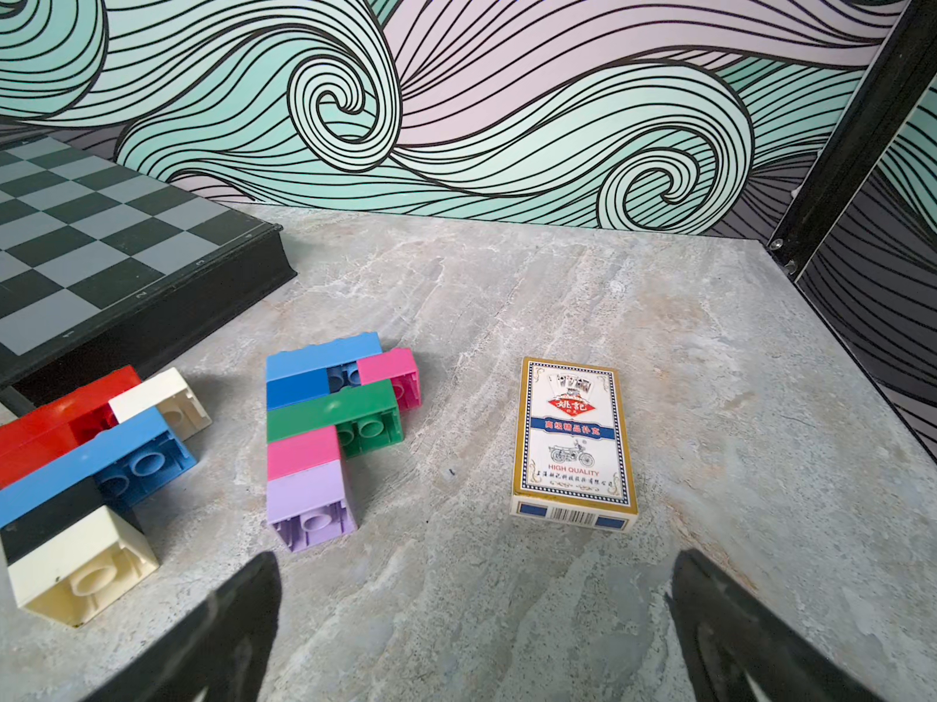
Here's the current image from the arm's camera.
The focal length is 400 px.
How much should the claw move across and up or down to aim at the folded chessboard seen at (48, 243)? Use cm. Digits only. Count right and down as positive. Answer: [-29.3, -2.6]
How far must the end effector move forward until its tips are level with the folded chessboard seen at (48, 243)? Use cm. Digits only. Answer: 20.8
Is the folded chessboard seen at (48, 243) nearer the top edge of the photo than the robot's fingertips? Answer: yes
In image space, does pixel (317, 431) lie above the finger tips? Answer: yes
